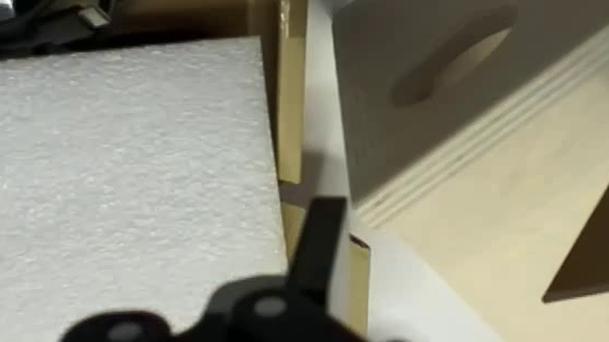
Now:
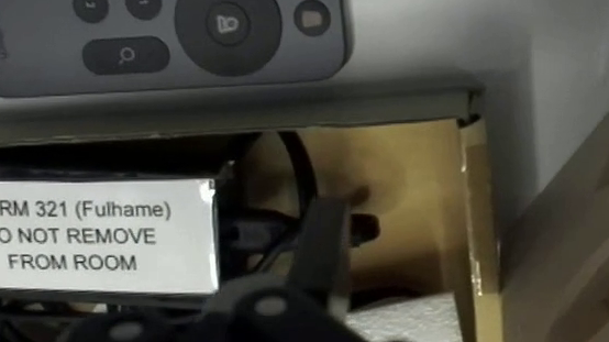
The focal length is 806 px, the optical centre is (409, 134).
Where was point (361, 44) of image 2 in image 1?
out of view
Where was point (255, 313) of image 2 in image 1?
on the gripper
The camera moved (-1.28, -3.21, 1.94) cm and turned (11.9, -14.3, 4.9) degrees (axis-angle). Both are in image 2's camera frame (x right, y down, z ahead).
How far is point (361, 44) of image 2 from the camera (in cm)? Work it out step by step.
Match in image 1: out of view, so can't triangulate
Depth by eye ≈ 29.5 cm
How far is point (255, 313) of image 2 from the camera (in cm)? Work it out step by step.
Match in image 1: it moves with the camera, so can't triangulate
Depth by eye ≈ 11.3 cm
